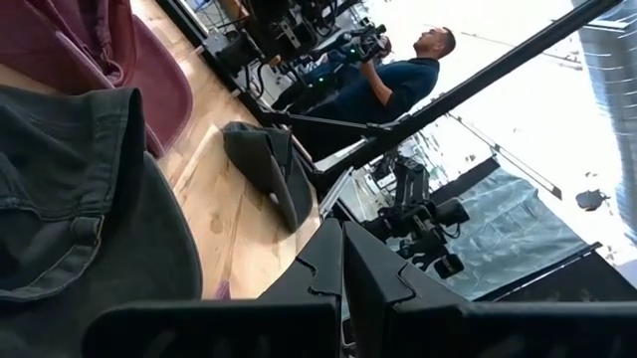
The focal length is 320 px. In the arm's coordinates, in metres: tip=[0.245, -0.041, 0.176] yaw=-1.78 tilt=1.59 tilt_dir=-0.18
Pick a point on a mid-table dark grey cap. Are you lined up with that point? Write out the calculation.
Mid-table dark grey cap: pixel (81, 219)
Where the gripper would land, going straight down: below the picture
Error right in the picture ≈ -0.068 m
Error up in the picture ≈ 0.095 m
Picture right, in the arm's axes = (cos(yaw), sin(yaw)) = (cos(-1.78), sin(-1.78)) = (-0.208, -0.978)
Picture up, in the arm's axes = (-sin(yaw), cos(yaw)) = (0.978, -0.208)
Move = error right × picture right + error up × picture up = -0.068 × (-0.208, -0.978) + 0.095 × (0.978, -0.208) = (0.107, 0.047) m
Target = tip + move = (0.245, -0.041) + (0.107, 0.047) = (0.352, 0.006) m
Length of the move = √(0.107² + 0.047²) = 0.117 m
Lined up (within 0.02 m)? 0.117 ≥ 0.02, so no
